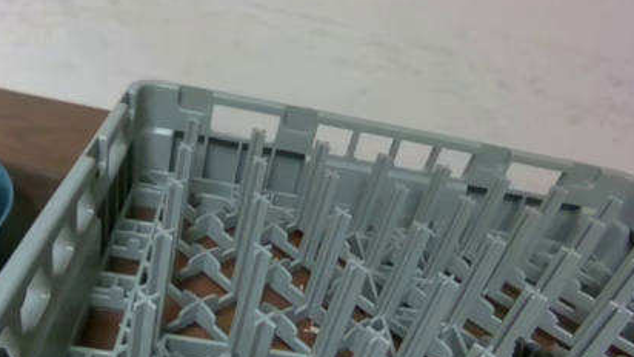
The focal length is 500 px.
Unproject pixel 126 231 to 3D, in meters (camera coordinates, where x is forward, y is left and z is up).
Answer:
(0.367, 0.146, -0.040)

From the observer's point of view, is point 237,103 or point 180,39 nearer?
point 237,103

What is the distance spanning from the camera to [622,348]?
16.26 inches

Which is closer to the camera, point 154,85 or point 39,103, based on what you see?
point 154,85

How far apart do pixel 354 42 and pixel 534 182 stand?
9.89 inches

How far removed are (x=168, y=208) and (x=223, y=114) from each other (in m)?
0.20

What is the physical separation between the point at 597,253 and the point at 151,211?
436 mm

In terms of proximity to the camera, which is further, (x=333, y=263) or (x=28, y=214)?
(x=28, y=214)

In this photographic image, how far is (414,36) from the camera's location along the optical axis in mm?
574

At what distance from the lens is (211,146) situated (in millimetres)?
454

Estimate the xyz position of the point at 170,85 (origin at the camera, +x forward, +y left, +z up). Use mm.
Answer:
(422, 127, 80)

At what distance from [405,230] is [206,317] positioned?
0.23m

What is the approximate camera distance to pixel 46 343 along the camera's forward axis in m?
0.22

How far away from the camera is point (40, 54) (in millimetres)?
545

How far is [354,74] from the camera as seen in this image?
23.11 inches

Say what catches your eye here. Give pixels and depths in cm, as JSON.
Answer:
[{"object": "rack", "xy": [377, 334], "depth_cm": 23.6}]

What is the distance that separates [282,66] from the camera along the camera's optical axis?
1.890ft

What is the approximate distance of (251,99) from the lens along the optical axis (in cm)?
43.9
